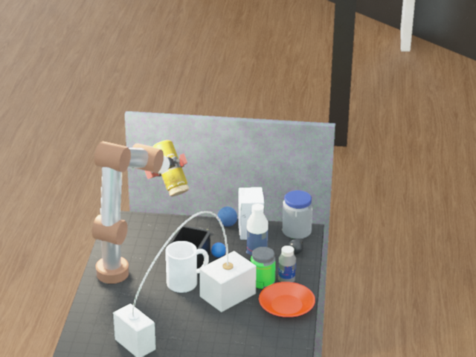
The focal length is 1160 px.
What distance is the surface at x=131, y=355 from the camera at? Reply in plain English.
In camera coordinates, the surface at x=131, y=355 has a depth of 2.83 meters.
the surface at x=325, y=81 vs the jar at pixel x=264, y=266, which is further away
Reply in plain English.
Comparing how far the surface at x=325, y=81 and the jar at pixel x=264, y=266 are from the camera, the farther is the surface at x=325, y=81.
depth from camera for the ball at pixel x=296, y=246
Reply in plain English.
The ball at pixel x=296, y=246 lies at roughly 3.16 meters from the camera.
